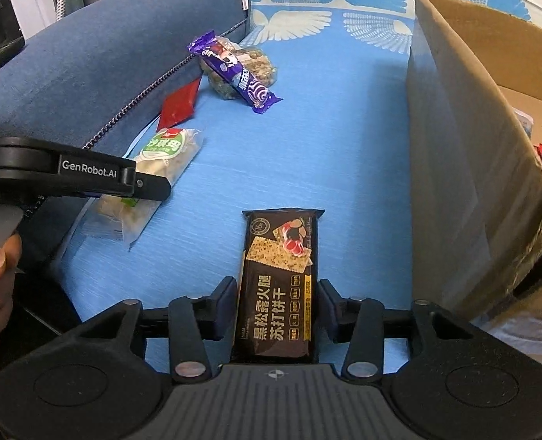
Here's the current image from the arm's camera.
<question>how far away is the spot at pixel column 383, row 316 from the camera in this shot
In centimeters, please. Round it. Don't use digits.</question>
<answer>eight centimetres</answer>
<question>distance from camera to the spot at pixel column 482, row 191? In centimeters, please. Round it. Don't use digits.</question>
<answer>eight centimetres</answer>
<question>What depth does the camera see the spot at pixel column 233, row 177 at? In centimeters, please. Round it. Don't use digits.</question>
<answer>twenty-four centimetres</answer>
<question>Find the distance between the spot at pixel column 283, row 122 and the spot at pixel column 304, row 240. In centimeters, please. Round it. Don't use digits.</question>
<answer>seventeen centimetres</answer>
<question>Depth of the spot at pixel column 317, row 297 from the viewer? In centimeters, please. Round it. Don't use digits.</question>
<answer>fourteen centimetres</answer>
<question>Compared with the spot at pixel column 304, row 240, is the spot at pixel column 283, row 122 farther from the camera? (Y/N)</question>
<answer>Y</answer>
